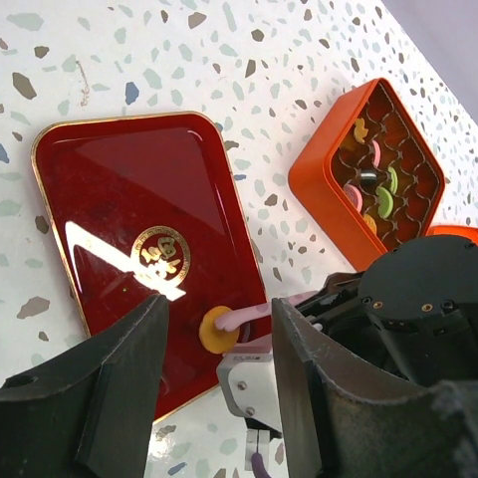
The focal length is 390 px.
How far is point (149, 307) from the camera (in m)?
0.127
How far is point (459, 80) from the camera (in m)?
0.701
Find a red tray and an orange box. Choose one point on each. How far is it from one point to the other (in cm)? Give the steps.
Red tray: pixel (139, 186), depth: about 33.3 cm
Orange box: pixel (414, 208), depth: about 51.3 cm
Difference in the image plane: about 31.8 cm
Depth difference = 51.3 - 33.3 = 18.0 cm
Straight-line distance = sqrt(difference in the image plane^2 + depth difference^2) = sqrt(31.8^2 + 18.0^2) = 36.5 cm
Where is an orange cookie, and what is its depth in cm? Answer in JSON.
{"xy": [217, 341], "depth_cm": 35.4}
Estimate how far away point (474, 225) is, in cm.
70.4
